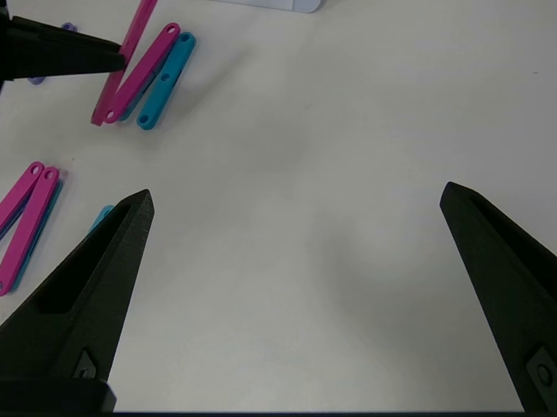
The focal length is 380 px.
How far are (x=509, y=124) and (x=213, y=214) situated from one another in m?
0.247

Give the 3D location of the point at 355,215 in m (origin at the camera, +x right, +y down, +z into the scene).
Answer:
(0.060, 0.005, 0.297)

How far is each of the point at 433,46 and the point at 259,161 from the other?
18.5 centimetres

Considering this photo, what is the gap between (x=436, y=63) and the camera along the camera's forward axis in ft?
1.087

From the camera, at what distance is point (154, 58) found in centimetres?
38.8

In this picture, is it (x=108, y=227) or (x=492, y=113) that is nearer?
(x=108, y=227)

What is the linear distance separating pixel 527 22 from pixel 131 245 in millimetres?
377

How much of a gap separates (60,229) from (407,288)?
12.28 inches

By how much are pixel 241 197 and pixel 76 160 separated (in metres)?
0.188

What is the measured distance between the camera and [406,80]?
0.331 meters

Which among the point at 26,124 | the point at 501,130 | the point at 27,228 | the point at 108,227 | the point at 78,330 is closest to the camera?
the point at 78,330

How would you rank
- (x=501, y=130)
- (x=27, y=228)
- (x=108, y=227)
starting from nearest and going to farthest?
(x=108, y=227)
(x=501, y=130)
(x=27, y=228)

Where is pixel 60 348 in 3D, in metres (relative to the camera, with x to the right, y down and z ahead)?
(-0.040, 0.026, 0.068)

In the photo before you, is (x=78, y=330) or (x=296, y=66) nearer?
(x=78, y=330)

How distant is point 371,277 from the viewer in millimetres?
277

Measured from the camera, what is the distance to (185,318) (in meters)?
0.295

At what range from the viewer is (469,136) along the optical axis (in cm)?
30.1

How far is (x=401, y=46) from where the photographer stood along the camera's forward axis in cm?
34.5

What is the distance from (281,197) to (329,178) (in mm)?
43

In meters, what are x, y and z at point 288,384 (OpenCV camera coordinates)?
(0.007, 0.123, 0.262)

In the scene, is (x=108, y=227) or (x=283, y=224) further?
(x=283, y=224)

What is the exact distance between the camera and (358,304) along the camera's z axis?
272 mm

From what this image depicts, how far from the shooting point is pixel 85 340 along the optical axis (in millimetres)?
78
